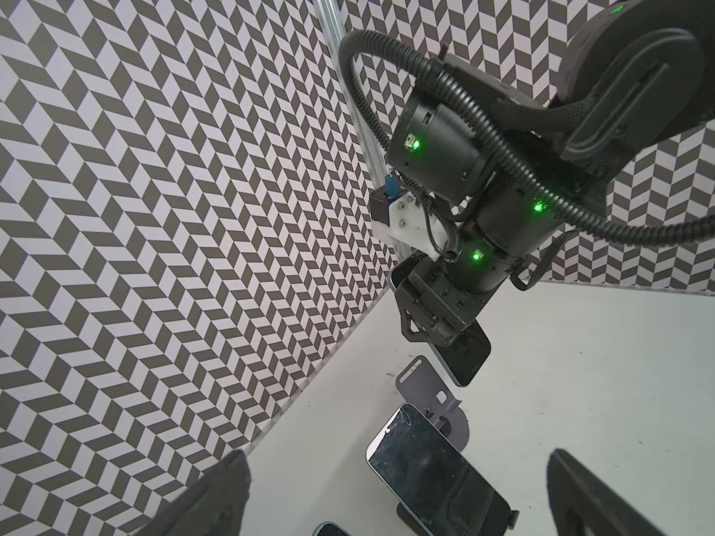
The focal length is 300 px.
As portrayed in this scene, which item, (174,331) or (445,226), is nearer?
(445,226)

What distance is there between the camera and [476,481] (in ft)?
0.910

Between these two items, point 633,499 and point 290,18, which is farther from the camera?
point 290,18

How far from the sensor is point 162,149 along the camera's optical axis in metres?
0.471

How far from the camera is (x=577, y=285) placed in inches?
20.91

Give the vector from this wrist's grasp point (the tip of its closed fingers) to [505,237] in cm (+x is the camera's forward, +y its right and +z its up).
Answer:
(11.0, 9.3, 7.7)

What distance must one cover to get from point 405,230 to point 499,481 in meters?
0.311

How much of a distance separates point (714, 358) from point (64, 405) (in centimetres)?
83.3

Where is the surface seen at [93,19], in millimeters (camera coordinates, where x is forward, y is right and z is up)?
(416, -306, 270)

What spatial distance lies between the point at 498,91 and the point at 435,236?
0.355 ft

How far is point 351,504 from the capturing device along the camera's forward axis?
1.275 feet

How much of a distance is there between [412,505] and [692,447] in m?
0.324

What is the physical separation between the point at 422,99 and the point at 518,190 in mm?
75

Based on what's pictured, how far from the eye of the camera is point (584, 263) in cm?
56.2

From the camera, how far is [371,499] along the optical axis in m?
0.384

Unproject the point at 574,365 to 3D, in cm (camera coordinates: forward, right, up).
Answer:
(41.1, 32.8, -13.6)

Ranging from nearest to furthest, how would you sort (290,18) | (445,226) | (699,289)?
(445,226) < (699,289) < (290,18)

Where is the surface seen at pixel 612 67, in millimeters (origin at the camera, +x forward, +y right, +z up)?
(132, 116, 86)

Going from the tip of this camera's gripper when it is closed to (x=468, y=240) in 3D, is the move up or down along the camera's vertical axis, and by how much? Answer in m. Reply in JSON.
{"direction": "up", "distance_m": 0.078}

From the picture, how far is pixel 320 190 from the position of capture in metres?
0.669

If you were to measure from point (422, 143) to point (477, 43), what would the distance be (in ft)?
1.574

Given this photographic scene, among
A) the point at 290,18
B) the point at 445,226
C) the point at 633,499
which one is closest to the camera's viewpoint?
the point at 445,226

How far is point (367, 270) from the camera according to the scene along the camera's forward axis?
30.57 inches

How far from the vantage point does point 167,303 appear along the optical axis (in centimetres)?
47.7

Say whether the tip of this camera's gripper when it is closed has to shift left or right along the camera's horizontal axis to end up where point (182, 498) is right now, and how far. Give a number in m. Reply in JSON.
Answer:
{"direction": "left", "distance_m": 0.050}

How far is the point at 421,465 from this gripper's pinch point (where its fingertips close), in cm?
23.4

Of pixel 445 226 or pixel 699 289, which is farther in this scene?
pixel 699 289
